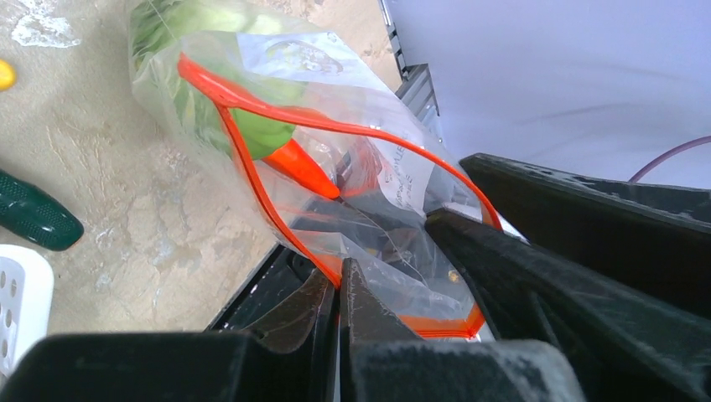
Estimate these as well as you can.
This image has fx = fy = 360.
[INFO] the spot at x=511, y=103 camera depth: 0.575 m
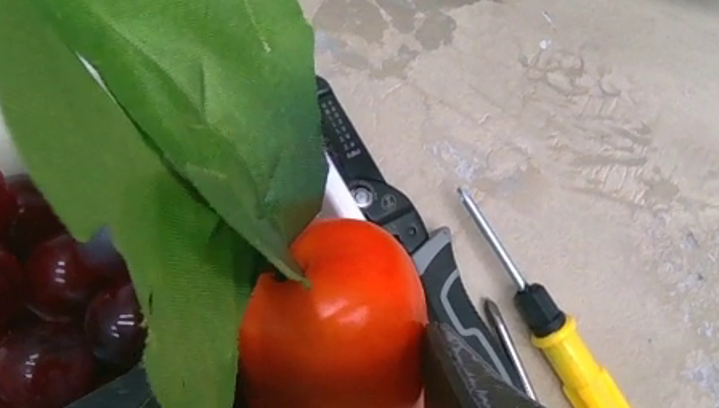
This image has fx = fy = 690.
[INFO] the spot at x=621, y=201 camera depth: 0.308 m
